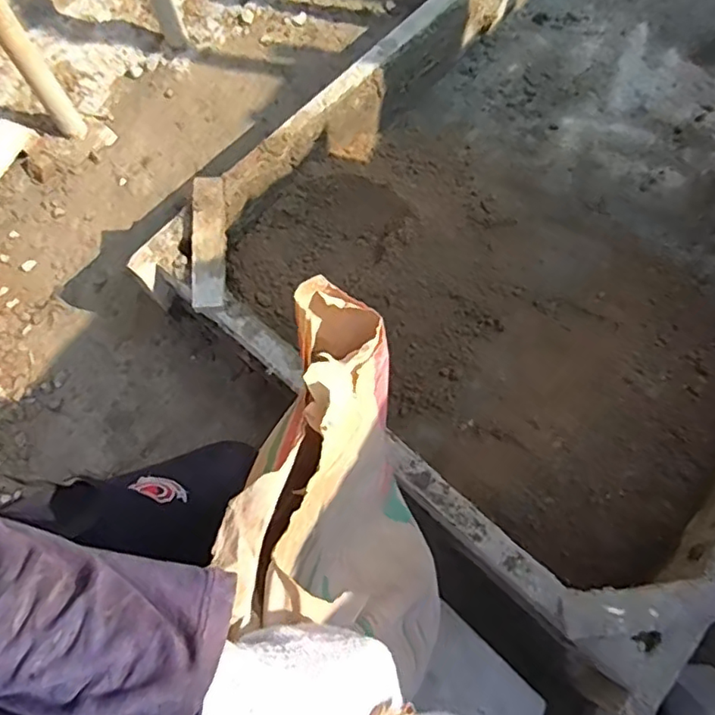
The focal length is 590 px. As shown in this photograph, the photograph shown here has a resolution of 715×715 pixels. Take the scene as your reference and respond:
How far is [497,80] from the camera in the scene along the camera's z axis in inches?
62.75

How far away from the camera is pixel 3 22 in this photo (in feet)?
3.90

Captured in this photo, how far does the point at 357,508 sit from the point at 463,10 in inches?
53.38

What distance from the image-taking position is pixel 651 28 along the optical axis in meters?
1.66

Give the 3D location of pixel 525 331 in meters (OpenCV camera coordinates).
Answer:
(0.393, -0.063, 1.377)

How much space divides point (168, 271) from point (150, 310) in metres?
0.28

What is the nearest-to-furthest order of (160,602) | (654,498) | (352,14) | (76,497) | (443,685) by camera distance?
1. (160,602)
2. (76,497)
3. (443,685)
4. (654,498)
5. (352,14)

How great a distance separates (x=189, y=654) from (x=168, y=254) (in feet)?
3.19

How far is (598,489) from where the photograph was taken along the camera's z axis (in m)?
1.16

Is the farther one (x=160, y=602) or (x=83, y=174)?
(x=83, y=174)

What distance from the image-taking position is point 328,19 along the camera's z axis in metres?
1.63

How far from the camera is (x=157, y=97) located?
1550mm

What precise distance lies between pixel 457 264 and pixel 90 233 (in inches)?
35.57

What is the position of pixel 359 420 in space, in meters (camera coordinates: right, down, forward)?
(0.001, 0.049, 0.461)

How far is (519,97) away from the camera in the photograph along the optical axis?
1588 millimetres

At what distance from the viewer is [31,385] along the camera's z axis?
1.32 meters

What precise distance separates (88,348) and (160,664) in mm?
1229

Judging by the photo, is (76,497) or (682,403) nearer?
(76,497)

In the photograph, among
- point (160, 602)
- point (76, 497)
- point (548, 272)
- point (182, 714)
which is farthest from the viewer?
point (548, 272)

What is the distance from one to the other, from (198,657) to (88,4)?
6.129 feet

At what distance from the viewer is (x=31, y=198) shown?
1.47 meters

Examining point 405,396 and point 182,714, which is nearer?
point 182,714

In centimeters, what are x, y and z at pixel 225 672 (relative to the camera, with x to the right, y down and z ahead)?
(-6.2, 14.7, 28.3)
